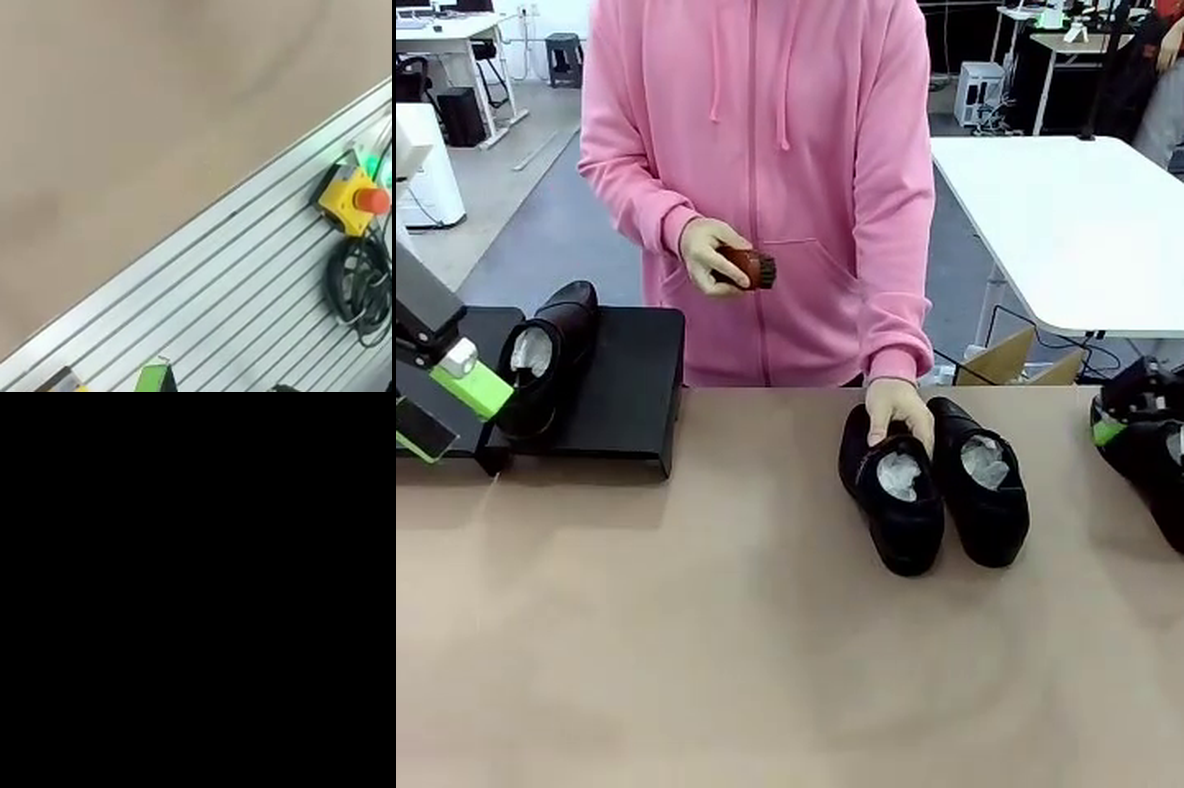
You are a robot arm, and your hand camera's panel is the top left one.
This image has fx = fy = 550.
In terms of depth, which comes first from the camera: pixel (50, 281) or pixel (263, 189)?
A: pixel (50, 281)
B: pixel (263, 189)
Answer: A
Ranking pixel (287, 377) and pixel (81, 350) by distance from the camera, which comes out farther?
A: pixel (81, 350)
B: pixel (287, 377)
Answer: B
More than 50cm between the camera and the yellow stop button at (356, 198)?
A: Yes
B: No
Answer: A
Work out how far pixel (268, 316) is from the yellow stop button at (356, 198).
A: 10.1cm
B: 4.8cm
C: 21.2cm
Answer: C
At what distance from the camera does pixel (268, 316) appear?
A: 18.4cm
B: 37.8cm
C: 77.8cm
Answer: C
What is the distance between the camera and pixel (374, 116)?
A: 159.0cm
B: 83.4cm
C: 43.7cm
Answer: B
